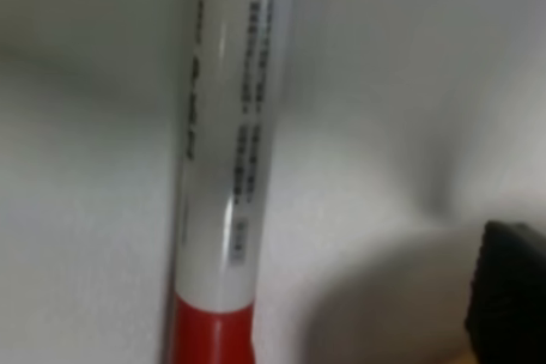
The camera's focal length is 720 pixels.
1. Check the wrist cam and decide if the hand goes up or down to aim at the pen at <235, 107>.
Up
